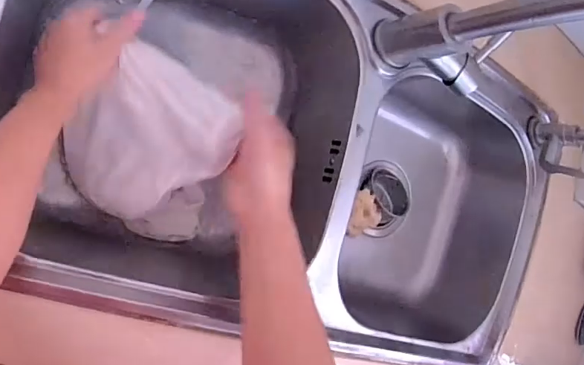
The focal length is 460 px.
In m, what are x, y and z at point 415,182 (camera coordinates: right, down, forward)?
(0.193, -0.005, 0.686)

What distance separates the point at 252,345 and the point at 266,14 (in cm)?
40.6

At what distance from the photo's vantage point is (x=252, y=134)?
41.1 cm

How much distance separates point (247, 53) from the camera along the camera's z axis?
1.856 feet

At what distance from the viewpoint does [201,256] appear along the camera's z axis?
1.861ft

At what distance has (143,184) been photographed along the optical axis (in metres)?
0.46

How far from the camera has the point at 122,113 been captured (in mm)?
441

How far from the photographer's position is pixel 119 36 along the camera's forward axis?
413mm

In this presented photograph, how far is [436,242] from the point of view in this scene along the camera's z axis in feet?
2.25

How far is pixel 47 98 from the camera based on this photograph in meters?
0.34

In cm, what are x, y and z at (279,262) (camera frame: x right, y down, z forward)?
(-1.0, 6.5, 37.4)

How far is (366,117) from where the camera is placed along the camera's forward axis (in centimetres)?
47.0

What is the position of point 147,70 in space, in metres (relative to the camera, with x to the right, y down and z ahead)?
(-0.132, -0.110, 0.417)
